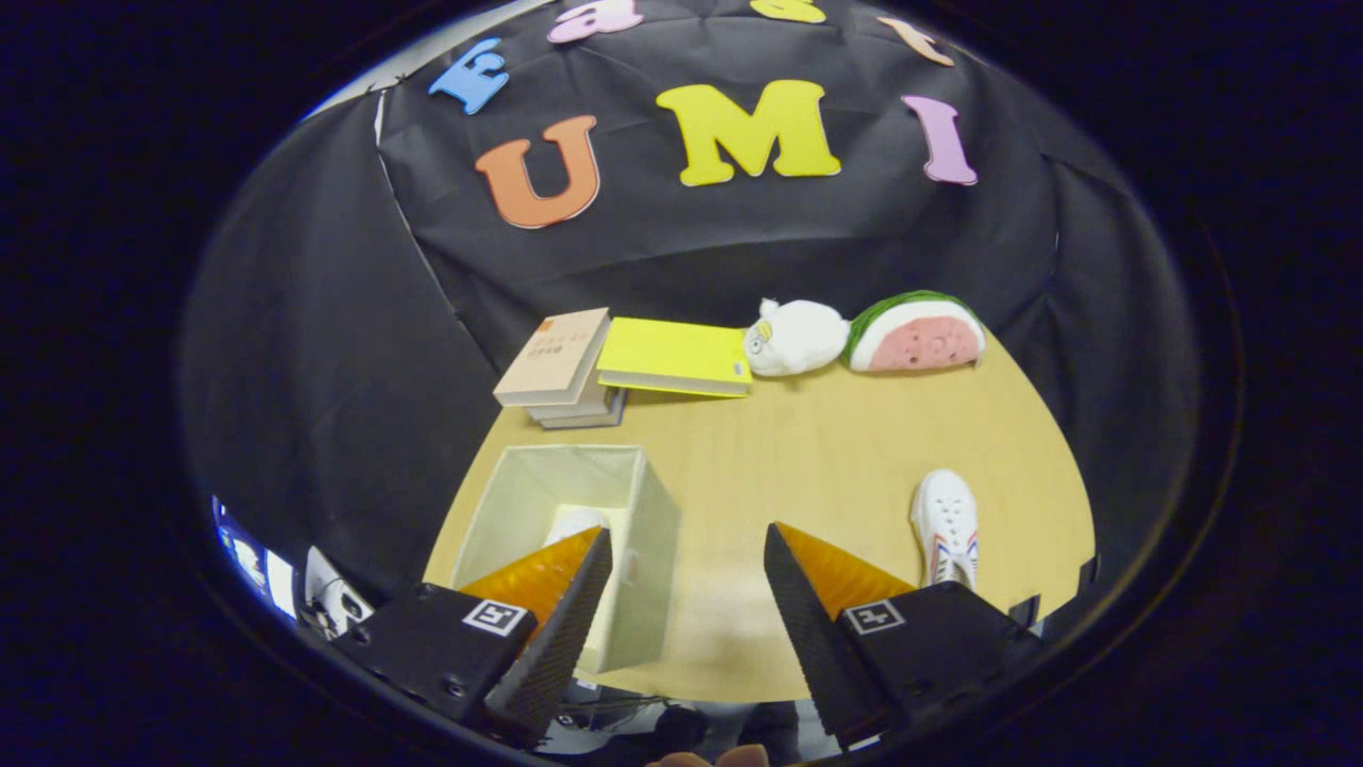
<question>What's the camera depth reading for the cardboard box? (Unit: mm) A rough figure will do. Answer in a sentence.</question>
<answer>The z-distance from the camera to the cardboard box is 417 mm.</answer>
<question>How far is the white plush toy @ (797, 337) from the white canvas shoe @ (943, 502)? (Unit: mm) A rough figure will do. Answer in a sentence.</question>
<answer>The actual distance between the white plush toy @ (797, 337) and the white canvas shoe @ (943, 502) is close to 365 mm.</answer>
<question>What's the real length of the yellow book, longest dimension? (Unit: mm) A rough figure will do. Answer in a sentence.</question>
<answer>Along its longest axis, the yellow book measures 250 mm.</answer>
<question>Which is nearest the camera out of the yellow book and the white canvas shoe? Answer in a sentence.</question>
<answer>Weighing the yellow book against the white canvas shoe for camera distance, the nearer is the white canvas shoe.</answer>
